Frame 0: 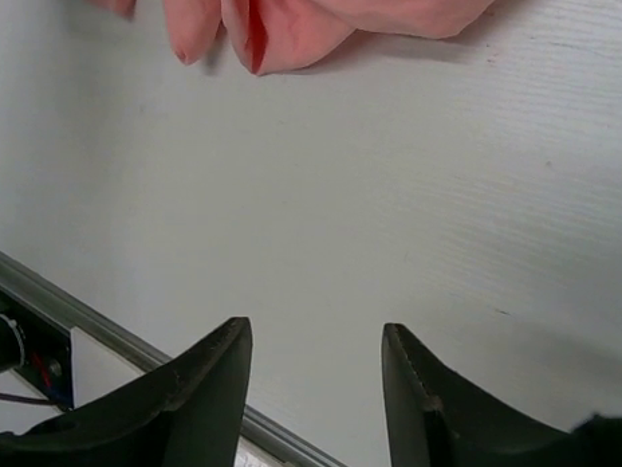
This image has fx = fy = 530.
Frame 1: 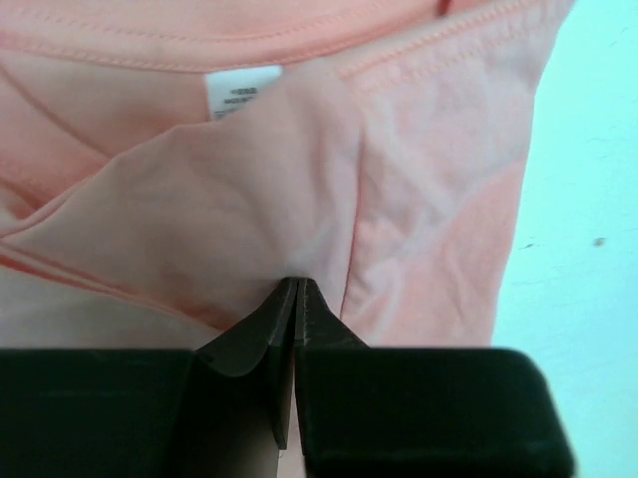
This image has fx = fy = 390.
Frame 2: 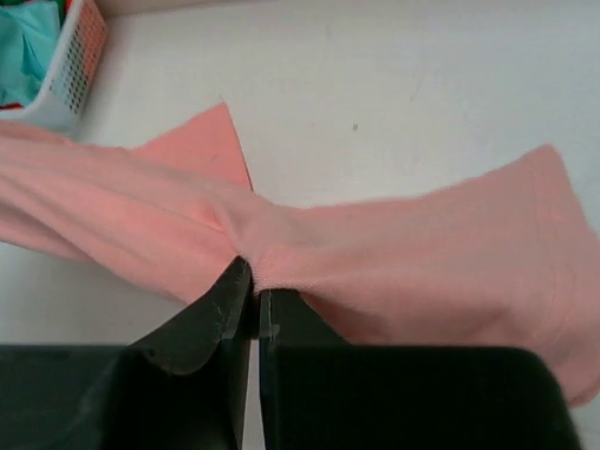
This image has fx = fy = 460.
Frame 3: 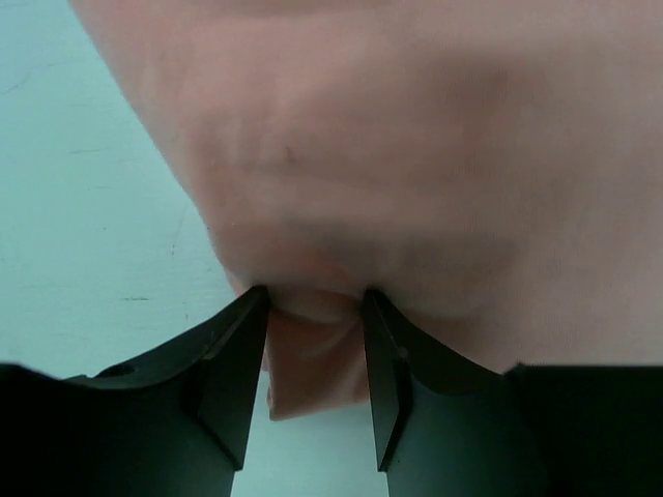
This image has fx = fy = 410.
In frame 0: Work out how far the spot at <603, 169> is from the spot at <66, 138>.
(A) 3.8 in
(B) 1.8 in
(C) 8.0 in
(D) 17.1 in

D

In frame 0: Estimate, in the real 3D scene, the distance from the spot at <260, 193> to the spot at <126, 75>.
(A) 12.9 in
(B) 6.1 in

B

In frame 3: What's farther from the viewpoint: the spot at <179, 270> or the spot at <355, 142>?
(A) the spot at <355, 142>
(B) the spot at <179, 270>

B

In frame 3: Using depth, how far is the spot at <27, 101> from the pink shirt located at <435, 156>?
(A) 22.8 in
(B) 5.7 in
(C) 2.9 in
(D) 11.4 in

B

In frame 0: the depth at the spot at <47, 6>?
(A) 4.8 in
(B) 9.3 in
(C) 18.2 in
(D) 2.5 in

C

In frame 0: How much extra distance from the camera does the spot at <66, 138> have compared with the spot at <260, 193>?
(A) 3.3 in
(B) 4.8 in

B

